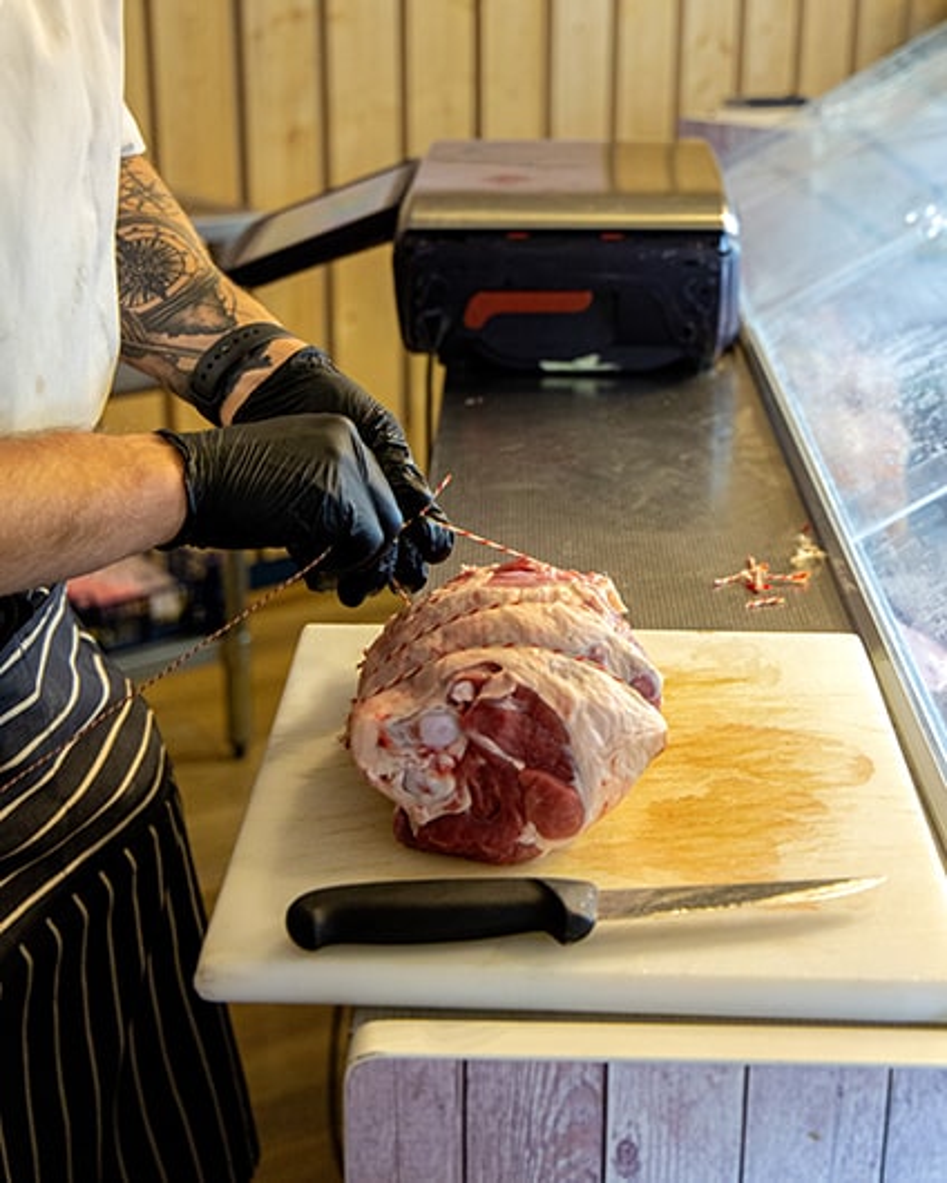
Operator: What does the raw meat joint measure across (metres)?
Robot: approx. 0.15m
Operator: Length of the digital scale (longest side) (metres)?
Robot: approx. 0.40m
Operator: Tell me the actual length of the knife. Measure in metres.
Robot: approx. 0.28m
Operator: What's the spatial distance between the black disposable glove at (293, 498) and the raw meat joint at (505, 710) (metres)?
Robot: approx. 0.18m
